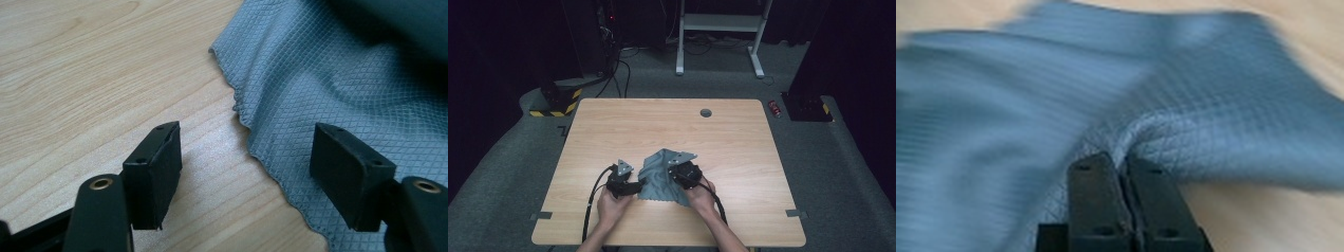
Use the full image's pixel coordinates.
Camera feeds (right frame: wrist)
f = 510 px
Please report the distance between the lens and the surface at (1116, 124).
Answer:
I'd say 134 mm.
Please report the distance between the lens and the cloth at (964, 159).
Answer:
I'd say 169 mm.
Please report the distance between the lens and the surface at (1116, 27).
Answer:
I'd say 210 mm.
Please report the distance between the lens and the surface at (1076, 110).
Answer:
I'd say 184 mm.
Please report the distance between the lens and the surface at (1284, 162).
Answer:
I'd say 138 mm.
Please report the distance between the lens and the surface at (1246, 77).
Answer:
I'd say 164 mm.
